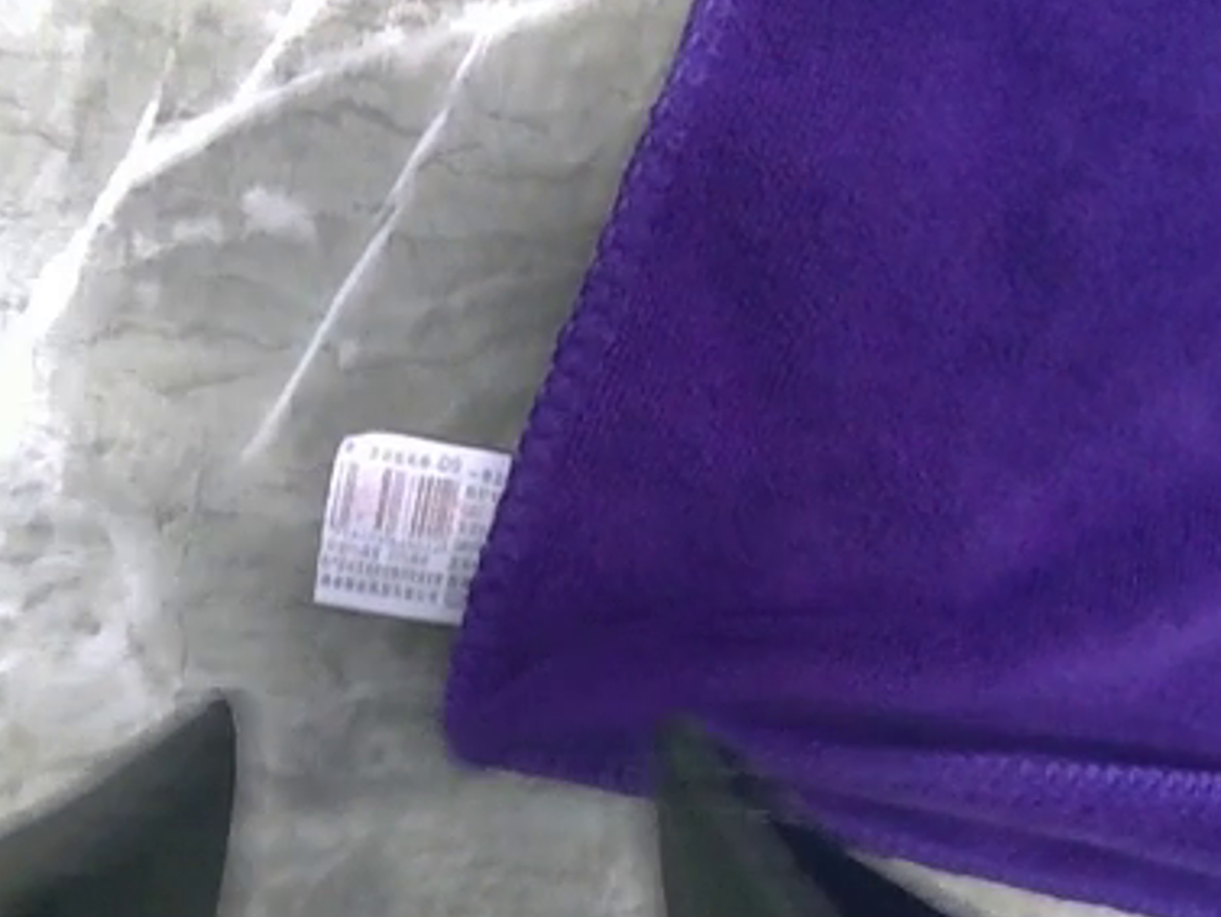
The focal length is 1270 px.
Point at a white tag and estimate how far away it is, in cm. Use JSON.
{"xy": [409, 503], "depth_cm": 16.9}
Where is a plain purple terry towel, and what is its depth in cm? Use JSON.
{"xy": [1028, 445], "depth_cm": 17.7}
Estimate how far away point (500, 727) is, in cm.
18.0
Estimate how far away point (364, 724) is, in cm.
18.0
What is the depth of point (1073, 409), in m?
0.176
